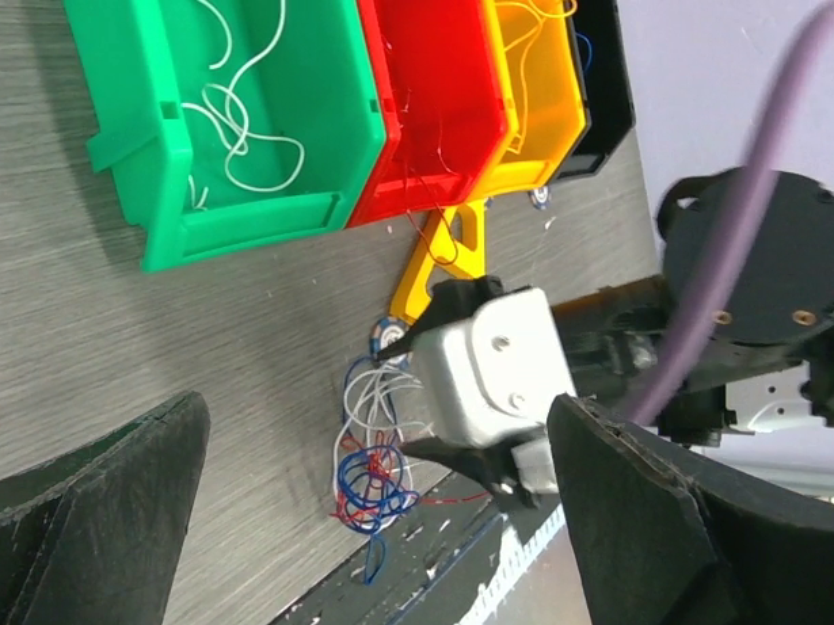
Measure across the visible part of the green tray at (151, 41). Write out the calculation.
True span ~ 13.4 cm
Edge pixels: (92, 138), (375, 93)
Span in the image = sqrt((375 - 92)**2 + (138 - 93)**2) = 287 px
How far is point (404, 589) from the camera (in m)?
0.407
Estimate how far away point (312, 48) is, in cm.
30.4
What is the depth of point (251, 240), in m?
0.293
